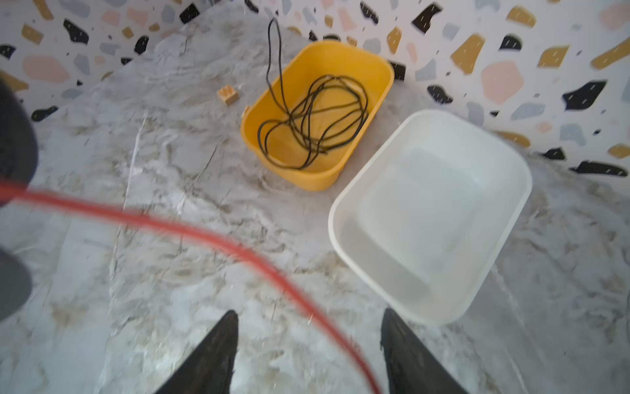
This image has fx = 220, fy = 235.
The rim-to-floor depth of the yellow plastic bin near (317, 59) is 0.06 m.
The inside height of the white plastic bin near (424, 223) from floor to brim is 0.06 m.
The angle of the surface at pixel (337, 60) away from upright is 4°.
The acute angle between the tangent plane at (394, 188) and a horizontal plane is 2°.
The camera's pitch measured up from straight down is 25°.
